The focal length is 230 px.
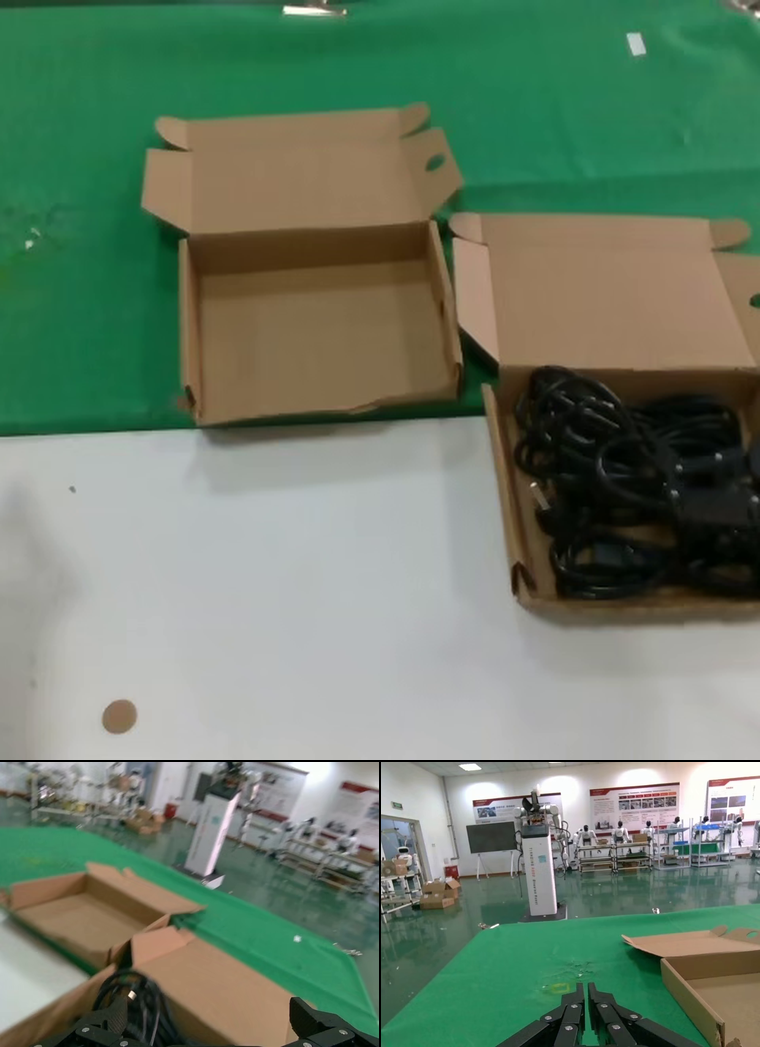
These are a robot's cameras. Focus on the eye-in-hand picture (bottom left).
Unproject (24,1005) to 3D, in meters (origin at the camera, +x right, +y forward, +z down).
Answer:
(-0.213, 0.294, 0.128)

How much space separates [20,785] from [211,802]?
12.728ft

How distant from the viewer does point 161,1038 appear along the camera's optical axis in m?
0.269

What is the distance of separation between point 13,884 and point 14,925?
0.241ft

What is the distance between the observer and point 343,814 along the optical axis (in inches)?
211.02

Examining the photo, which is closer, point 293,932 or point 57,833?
point 293,932

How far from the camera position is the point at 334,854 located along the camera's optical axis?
17.621 ft

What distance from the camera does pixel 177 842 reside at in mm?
4866

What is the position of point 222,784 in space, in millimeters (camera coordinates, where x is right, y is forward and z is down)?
(347, 2491, -1311)

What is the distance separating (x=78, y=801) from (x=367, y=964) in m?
5.058

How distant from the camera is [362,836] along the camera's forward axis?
17.550 feet

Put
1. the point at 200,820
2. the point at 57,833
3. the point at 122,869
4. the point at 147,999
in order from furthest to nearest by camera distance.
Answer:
the point at 200,820 > the point at 57,833 > the point at 122,869 > the point at 147,999

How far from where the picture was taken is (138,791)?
5086 mm

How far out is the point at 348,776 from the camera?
16.779ft

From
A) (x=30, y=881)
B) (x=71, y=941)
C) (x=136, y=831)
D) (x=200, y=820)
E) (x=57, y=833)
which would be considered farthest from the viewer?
(x=136, y=831)

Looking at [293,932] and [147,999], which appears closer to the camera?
[147,999]

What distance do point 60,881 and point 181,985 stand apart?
347mm

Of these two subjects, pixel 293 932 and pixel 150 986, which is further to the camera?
pixel 293 932

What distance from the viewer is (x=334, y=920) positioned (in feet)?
11.364

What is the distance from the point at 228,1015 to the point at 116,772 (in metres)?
5.954

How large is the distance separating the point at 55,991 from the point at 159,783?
6.750m

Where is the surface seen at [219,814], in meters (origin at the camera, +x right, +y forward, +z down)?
(0.289, 2.393, -0.942)

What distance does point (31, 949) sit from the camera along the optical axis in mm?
376
